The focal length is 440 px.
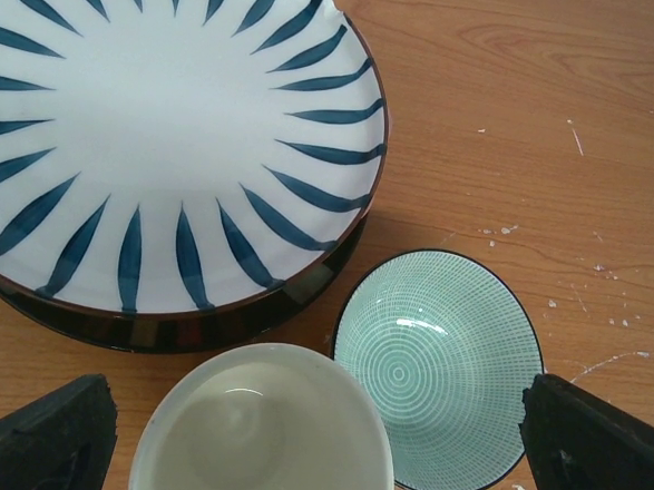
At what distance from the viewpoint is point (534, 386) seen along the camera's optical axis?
0.301ft

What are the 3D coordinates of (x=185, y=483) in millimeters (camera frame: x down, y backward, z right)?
(117, -211, -69)

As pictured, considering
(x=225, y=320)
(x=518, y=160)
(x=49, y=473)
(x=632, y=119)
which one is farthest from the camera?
(x=632, y=119)

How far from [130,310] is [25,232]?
2.09 inches

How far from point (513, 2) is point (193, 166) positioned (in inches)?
13.71

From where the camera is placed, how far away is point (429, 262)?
0.230 meters

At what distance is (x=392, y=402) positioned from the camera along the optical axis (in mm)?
244

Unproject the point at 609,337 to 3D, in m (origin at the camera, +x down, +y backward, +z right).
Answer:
(0.066, -0.315, 0.202)

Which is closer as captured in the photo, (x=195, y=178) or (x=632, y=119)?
(x=195, y=178)

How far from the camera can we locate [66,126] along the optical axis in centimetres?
18.0

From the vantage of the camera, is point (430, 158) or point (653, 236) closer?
point (430, 158)

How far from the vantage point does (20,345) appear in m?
0.205

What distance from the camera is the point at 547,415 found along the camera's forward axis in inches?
3.37

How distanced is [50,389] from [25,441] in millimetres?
167

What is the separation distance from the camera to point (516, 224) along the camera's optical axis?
1.043 feet

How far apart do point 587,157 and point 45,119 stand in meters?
0.379

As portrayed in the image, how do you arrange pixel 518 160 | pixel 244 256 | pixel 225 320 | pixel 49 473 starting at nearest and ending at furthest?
pixel 49 473 → pixel 244 256 → pixel 225 320 → pixel 518 160

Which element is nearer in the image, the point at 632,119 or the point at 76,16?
the point at 76,16

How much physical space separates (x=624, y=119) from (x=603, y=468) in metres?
0.411

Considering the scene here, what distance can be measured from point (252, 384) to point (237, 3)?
0.198 m

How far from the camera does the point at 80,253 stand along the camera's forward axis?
165mm

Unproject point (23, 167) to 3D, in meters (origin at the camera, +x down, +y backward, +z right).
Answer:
(-0.031, -0.169, -0.122)

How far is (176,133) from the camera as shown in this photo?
194mm
